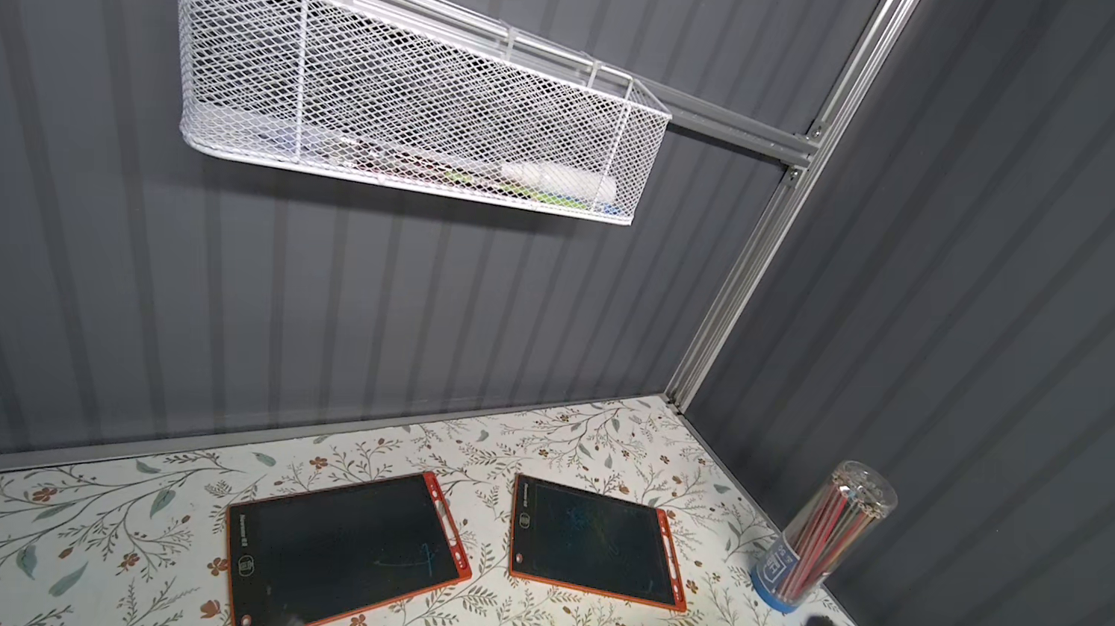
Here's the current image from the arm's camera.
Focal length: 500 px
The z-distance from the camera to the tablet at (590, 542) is 63.7 cm.
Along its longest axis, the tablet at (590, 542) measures 22.2 cm.
